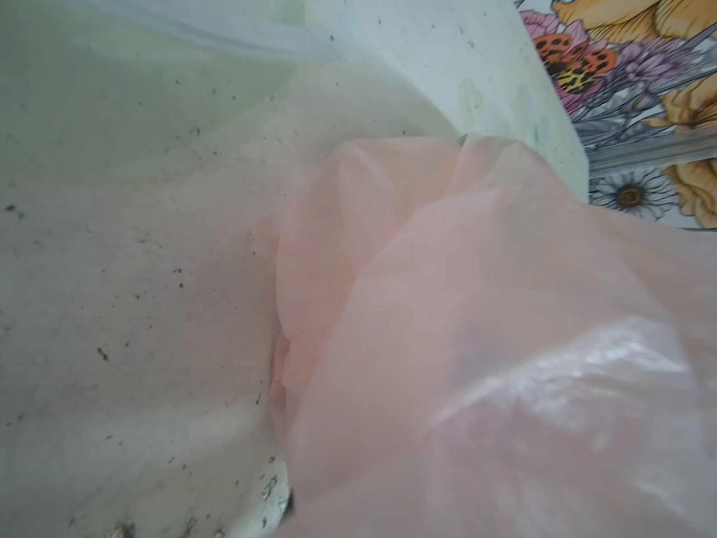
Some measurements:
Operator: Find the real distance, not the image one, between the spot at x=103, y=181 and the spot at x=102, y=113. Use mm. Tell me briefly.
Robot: The spot at x=103, y=181 and the spot at x=102, y=113 sit about 21mm from each other.
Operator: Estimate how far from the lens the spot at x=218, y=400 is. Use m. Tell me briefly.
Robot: The spot at x=218, y=400 is at a depth of 0.118m.
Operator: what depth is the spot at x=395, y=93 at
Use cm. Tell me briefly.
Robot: Looking through the camera, the spot at x=395, y=93 is about 20.5cm away.
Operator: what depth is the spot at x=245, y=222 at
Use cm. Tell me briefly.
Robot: The camera sees the spot at x=245, y=222 at a depth of 12.7cm.
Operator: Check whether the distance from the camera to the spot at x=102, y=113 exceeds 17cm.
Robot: No
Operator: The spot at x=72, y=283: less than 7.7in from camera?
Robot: Yes
